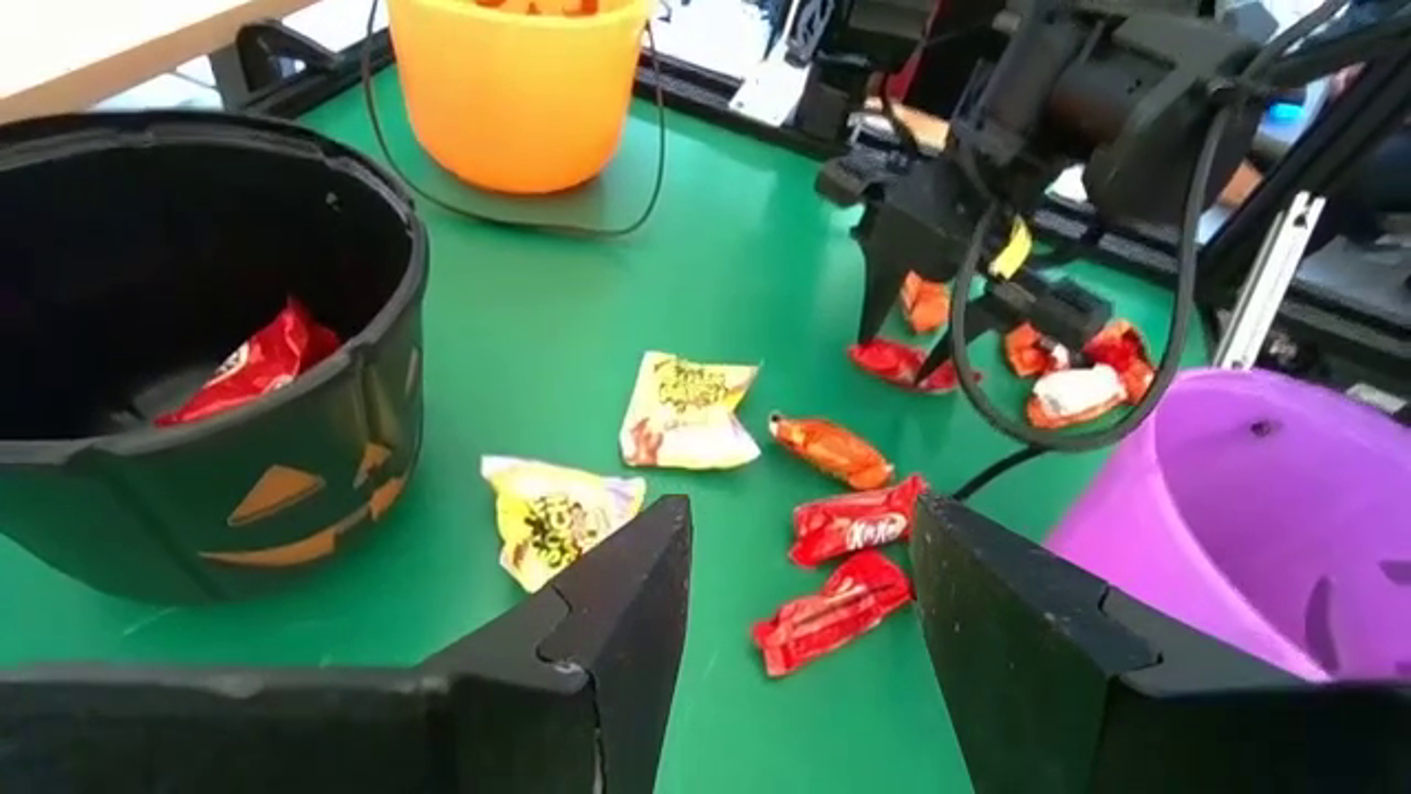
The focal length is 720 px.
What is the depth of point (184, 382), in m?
0.337
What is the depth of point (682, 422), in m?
0.384
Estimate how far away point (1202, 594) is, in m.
0.236
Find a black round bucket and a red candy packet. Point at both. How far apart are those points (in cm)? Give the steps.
Black round bucket: pixel (188, 219), depth ≈ 30.6 cm
Red candy packet: pixel (292, 342), depth ≈ 32.0 cm
Difference across the image ≈ 6.4 cm
Depth difference = 32.0 − 30.6 = 1.4 cm
Straight-line distance = √(difference across the image² + depth difference²) = √(6.4² + 1.4²) = 6.6 cm
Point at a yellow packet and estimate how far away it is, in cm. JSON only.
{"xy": [684, 431], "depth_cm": 38.1}
